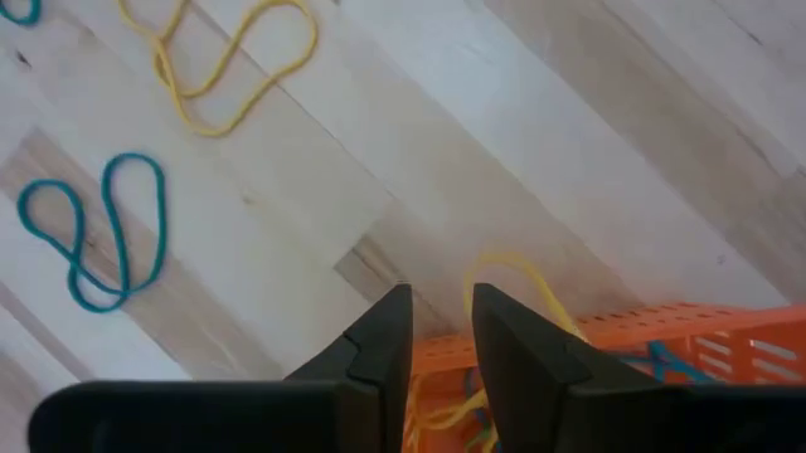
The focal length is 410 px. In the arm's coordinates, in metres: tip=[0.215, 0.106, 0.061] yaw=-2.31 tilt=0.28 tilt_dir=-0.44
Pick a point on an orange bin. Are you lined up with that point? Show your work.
Orange bin: pixel (743, 345)
Going straight down, the gripper lands at: (442, 253)
Gap right in the picture ≈ 0.121 m
Gap up in the picture ≈ -0.033 m
Picture right, in the arm's axes = (cos(yaw), sin(yaw)) = (cos(-2.31), sin(-2.31)) = (-0.674, -0.739)
Picture up, in the arm's axes = (-sin(yaw), cos(yaw)) = (0.739, -0.674)
Move = gap right × picture right + gap up × picture up = 0.121 × (-0.674, -0.739) + (-0.033) × (0.739, -0.674) = (-0.106, -0.067) m
New position = tip + move = (0.215, 0.106) + (-0.106, -0.067) = (0.109, 0.039) m
Length of the move = √((-0.106)² + (-0.067)²) = 0.125 m
Lined up (within 0.02 m)? 0.125 ≥ 0.02, so no
